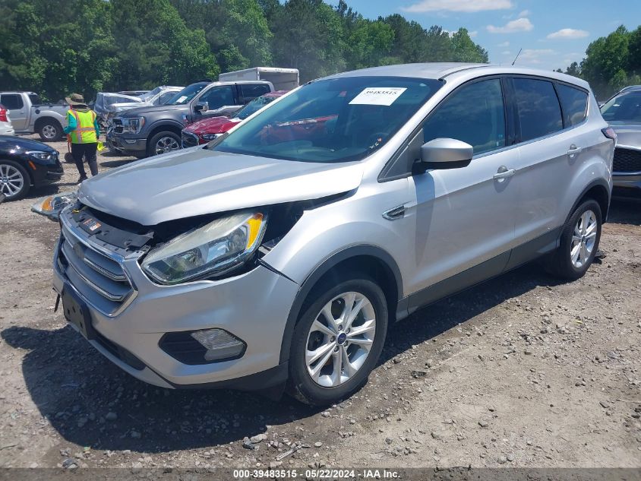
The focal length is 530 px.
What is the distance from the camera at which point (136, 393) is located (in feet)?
10.4

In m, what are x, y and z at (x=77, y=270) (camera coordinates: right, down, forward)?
(-1.34, 0.16, 2.91)

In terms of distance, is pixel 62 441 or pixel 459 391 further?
pixel 459 391

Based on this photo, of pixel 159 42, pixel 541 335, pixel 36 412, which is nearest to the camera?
pixel 36 412

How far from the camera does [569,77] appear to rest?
16.1 ft

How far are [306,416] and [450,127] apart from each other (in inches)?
82.1

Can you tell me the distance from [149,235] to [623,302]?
4085mm

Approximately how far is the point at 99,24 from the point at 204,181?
51.1 m

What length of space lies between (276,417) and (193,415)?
47cm

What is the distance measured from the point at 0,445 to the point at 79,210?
1.35m

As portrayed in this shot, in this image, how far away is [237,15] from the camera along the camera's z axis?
57056 millimetres

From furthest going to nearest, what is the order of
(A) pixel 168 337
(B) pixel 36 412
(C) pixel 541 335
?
(C) pixel 541 335
(B) pixel 36 412
(A) pixel 168 337

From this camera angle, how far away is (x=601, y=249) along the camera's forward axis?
19.8 feet

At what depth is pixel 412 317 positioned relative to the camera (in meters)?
4.32

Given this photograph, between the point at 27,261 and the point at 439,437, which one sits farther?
the point at 27,261

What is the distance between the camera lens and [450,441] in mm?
2819

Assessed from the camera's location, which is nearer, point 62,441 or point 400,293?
point 62,441

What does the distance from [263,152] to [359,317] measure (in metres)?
1.29

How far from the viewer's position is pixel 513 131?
401 cm

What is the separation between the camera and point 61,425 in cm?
288

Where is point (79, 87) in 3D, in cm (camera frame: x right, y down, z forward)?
(-2026, -1282, 4424)

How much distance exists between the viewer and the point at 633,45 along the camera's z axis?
173 feet

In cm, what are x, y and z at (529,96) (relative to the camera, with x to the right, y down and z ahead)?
(169, -117, 427)
